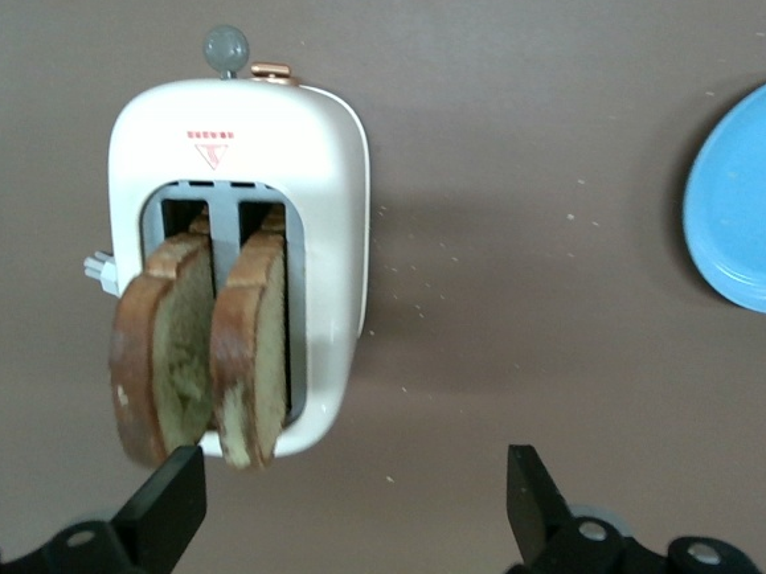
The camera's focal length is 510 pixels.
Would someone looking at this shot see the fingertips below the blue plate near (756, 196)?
Yes
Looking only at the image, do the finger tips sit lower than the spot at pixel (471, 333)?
Yes
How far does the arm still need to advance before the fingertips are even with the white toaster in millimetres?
114mm
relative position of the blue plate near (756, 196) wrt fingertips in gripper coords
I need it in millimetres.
Right: 310mm; up: 94mm; forward: 262mm
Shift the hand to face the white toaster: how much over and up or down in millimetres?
Left: 73mm; up: 90mm
